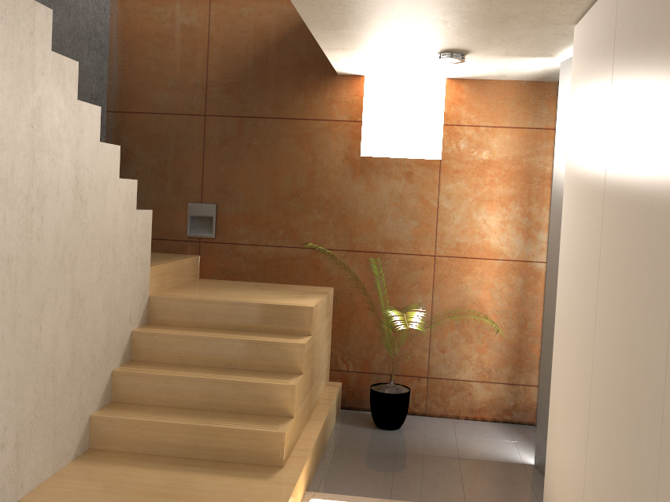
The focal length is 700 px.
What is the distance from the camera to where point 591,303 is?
9.25 ft

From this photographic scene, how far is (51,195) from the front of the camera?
3191 millimetres

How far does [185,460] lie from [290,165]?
242cm

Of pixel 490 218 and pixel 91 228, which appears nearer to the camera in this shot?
pixel 91 228

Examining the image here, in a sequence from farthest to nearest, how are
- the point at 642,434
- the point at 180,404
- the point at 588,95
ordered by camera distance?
the point at 180,404 > the point at 588,95 > the point at 642,434

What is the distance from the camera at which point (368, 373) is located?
531cm

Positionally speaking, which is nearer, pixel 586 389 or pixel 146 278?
pixel 586 389

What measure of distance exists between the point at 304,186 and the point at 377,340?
4.23 feet

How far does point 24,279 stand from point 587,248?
7.89 feet

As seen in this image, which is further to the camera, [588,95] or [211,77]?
[211,77]

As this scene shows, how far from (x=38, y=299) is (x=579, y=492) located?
246 centimetres

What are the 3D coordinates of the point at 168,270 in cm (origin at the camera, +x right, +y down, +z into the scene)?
(-113, 13, 475)

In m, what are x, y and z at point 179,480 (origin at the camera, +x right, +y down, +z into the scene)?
(-0.74, 1.10, 3.39)

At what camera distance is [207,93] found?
17.4 feet

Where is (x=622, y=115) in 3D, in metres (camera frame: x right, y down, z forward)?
(1.04, -0.49, 2.51)

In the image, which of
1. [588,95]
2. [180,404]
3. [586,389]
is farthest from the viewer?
[180,404]

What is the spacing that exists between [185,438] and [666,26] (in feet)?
9.53

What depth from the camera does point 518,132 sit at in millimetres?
5052

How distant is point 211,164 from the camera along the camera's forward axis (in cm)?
535

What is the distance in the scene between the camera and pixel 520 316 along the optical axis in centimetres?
514

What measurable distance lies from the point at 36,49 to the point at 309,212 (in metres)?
2.60

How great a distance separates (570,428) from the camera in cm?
308

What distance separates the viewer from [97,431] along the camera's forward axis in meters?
3.73
